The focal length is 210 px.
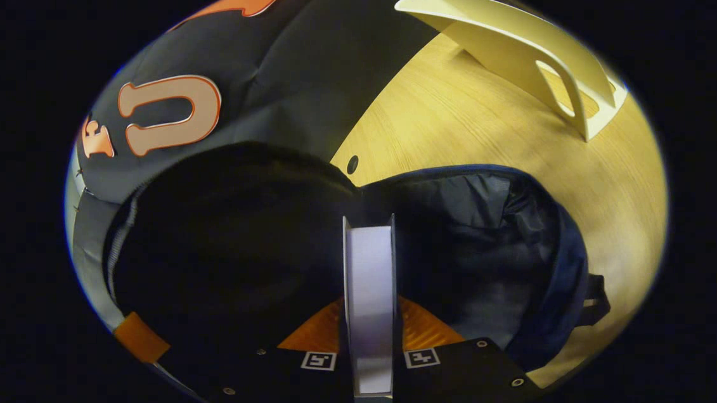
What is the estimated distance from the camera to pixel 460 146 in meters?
0.244

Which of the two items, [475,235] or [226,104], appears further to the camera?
[226,104]

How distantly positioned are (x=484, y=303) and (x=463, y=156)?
202mm

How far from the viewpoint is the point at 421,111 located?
12.58 inches

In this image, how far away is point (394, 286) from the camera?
0.125m

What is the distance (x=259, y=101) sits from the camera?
0.375 m

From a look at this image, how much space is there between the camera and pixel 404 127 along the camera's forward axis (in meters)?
0.354

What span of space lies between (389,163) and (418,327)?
329 millimetres

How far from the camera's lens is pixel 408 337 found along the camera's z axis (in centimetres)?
7.6

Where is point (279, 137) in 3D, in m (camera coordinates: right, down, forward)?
(-0.197, -0.184, 0.457)

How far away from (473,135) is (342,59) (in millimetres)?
376

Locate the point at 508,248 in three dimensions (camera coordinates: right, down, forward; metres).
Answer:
(0.136, 0.046, 0.142)

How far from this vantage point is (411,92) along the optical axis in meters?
0.352

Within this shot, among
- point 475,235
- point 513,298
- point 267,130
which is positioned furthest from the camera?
point 267,130

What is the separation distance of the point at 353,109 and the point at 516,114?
1.317 feet

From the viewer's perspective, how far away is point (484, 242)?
0.162 meters

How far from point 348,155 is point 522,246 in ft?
1.524

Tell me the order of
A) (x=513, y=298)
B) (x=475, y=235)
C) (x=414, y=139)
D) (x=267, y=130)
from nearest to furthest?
(x=513, y=298)
(x=475, y=235)
(x=414, y=139)
(x=267, y=130)

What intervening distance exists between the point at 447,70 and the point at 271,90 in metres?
0.368

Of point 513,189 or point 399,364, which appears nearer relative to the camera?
point 399,364

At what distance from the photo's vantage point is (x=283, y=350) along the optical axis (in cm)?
6.0

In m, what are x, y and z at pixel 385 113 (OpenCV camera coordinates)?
(0.060, -0.225, 0.416)

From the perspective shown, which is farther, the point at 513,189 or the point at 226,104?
the point at 226,104
